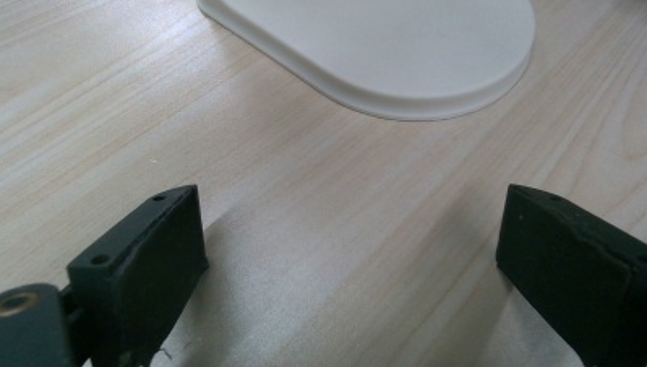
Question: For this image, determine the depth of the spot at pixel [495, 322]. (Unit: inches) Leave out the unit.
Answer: 3.7

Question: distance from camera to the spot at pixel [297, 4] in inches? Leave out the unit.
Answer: 5.7

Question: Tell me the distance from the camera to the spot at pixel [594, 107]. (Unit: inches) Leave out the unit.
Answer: 5.2

